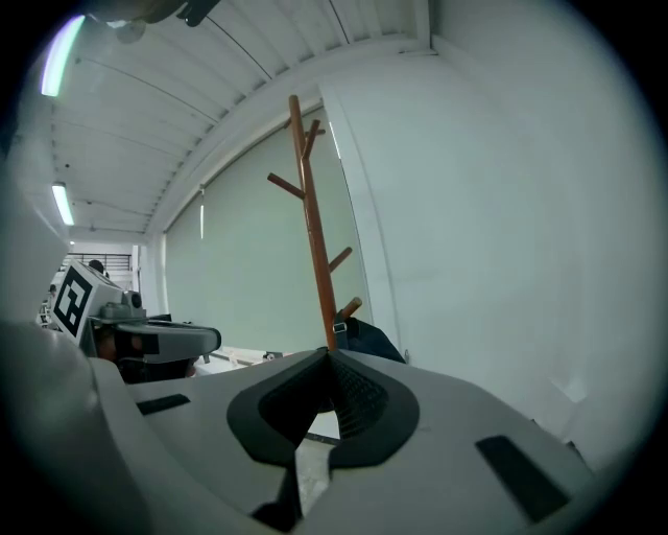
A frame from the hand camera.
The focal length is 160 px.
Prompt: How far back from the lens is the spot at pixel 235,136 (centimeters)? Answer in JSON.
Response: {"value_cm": 102.6}

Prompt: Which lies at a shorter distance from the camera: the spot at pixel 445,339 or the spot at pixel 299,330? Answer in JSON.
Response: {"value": "spot at pixel 445,339"}

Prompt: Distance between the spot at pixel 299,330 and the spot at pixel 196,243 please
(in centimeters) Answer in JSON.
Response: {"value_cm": 157.7}

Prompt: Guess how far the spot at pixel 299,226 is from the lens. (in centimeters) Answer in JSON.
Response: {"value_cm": 97.3}

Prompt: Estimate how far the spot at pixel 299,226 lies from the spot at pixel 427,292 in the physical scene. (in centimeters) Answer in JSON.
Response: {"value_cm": 80.7}

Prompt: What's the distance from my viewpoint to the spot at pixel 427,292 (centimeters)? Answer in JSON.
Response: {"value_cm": 58.1}

